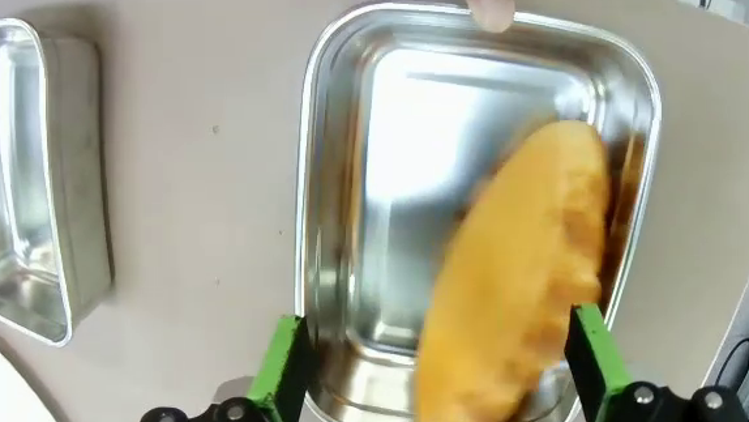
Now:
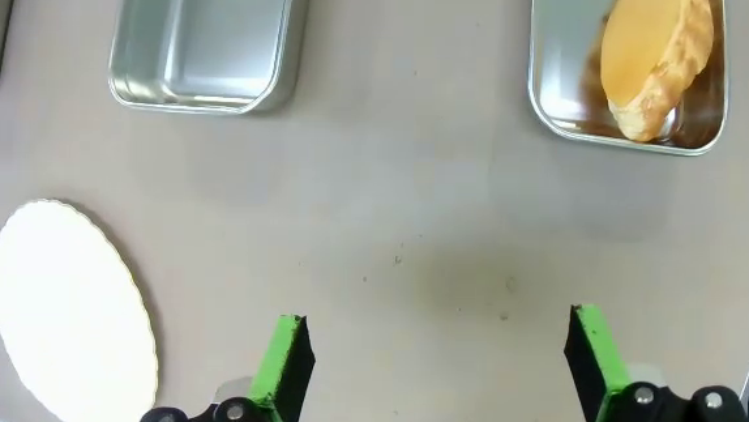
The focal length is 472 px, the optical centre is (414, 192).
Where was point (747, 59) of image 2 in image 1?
[679, 262]
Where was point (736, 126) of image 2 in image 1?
[637, 345]
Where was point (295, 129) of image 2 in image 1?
[125, 317]
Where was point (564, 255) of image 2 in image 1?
out of view
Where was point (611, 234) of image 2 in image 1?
out of view
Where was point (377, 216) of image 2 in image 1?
[211, 402]
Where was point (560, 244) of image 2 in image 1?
out of view
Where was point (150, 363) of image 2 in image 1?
out of view
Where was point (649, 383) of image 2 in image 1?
on the gripper
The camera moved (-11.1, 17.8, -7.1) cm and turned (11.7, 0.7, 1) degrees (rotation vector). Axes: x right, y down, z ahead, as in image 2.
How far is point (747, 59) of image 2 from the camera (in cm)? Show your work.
Same point in image 1: (679, 262)
Lens distortion: too large to triangulate
Depth ≈ 28.3 cm
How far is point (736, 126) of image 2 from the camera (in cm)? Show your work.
Same point in image 1: (637, 345)
Lens distortion: too large to triangulate
Depth ≈ 28.7 cm
